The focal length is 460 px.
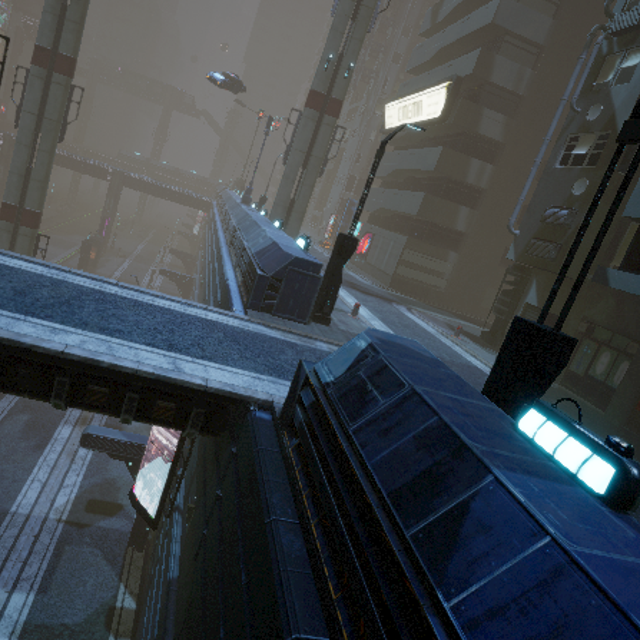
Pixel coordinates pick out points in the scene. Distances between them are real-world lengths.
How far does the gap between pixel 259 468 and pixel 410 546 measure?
3245 mm

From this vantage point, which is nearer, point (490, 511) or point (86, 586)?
point (490, 511)

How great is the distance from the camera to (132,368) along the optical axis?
769cm

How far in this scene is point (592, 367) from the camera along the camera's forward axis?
1780 cm

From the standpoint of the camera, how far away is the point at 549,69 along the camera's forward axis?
29.0m

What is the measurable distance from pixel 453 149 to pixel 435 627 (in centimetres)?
3122

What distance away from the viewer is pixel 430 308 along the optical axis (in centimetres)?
2843

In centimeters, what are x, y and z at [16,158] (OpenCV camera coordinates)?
(-1757, -939, 2400)

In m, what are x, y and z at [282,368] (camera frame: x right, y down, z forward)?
(-0.88, 1.04, 10.29)

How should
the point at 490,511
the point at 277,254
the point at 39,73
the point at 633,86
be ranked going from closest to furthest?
1. the point at 490,511
2. the point at 277,254
3. the point at 633,86
4. the point at 39,73

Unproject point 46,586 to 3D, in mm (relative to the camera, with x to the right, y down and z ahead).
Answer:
(-9875, 9490, 16261)

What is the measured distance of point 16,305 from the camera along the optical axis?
8.26 metres

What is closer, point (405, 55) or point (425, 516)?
point (425, 516)

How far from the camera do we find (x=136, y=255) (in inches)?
2641

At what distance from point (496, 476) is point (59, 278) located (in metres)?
10.3

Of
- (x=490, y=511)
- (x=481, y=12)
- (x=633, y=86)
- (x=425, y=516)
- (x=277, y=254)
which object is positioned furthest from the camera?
(x=481, y=12)

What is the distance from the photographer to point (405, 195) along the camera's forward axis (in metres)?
32.2

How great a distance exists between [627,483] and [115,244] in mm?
75295

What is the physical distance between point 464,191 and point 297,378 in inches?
1060

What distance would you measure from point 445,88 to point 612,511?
3001 cm

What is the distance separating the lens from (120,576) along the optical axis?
17.9 m

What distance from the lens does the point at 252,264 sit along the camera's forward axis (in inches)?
614

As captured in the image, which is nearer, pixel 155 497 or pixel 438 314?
pixel 155 497
